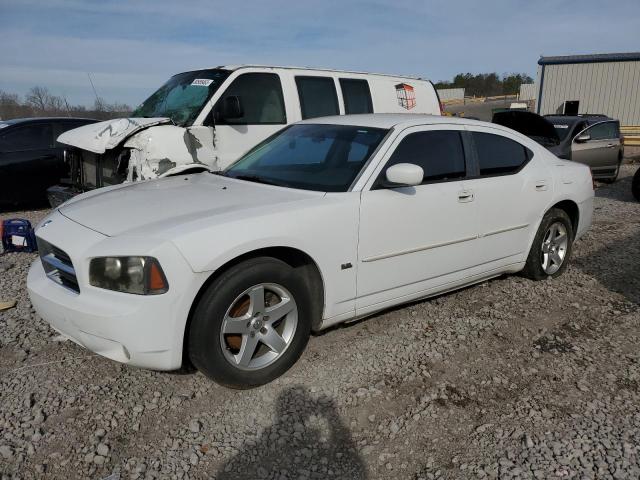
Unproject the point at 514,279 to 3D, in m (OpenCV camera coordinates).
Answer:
(1.94, 0.39, 4.99)

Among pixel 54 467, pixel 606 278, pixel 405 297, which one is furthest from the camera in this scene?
pixel 606 278

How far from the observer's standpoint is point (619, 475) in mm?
2355

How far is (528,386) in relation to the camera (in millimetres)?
3121

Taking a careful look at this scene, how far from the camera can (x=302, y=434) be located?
2.65m

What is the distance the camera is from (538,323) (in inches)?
159

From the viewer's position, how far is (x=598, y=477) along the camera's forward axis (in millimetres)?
2346

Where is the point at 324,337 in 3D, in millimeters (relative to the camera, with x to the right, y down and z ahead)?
(33, 725, 3719)

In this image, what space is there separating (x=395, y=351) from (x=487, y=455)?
3.61ft

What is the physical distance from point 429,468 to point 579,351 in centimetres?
177

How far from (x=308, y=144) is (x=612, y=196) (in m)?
8.49

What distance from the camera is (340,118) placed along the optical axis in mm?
4223

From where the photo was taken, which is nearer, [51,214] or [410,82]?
[51,214]

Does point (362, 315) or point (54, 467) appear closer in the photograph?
point (54, 467)

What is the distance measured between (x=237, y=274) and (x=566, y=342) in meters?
2.54

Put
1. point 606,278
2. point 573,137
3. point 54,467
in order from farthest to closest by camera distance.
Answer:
point 573,137
point 606,278
point 54,467

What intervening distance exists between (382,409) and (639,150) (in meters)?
19.4

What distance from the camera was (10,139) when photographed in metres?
8.05

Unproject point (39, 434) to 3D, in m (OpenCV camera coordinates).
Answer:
(-1.46, 1.01, 2.61)

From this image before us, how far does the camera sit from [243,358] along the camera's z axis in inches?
115

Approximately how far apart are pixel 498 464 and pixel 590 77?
2272 cm

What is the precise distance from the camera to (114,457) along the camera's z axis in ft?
8.10

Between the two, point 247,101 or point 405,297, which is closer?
point 405,297
